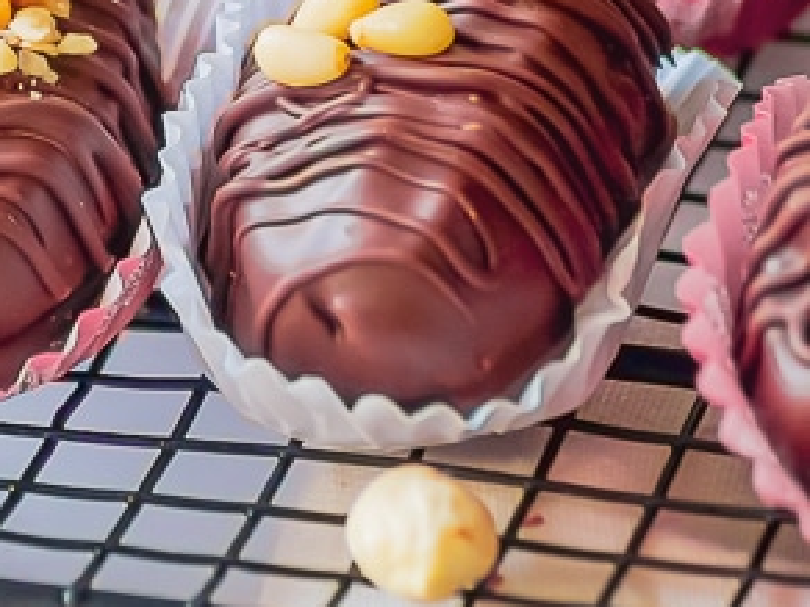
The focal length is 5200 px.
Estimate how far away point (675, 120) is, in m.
0.441
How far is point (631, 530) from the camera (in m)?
0.416
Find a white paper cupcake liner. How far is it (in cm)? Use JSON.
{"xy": [378, 411], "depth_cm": 41.9}
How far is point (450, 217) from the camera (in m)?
0.417
